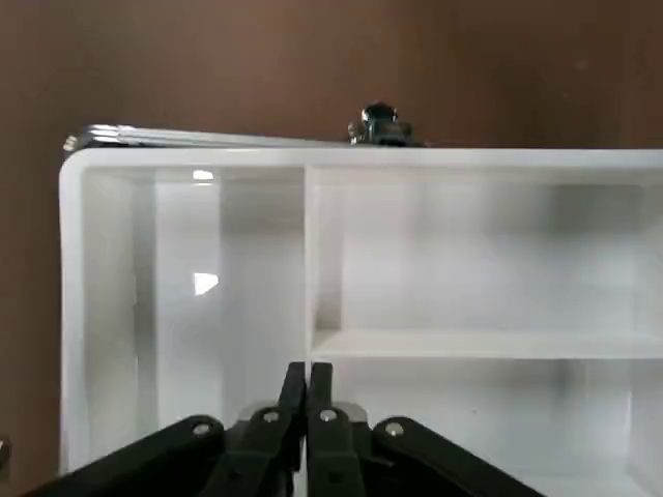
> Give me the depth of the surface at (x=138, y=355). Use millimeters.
191 mm
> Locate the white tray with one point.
(x=207, y=311)
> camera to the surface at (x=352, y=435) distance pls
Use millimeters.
102 mm
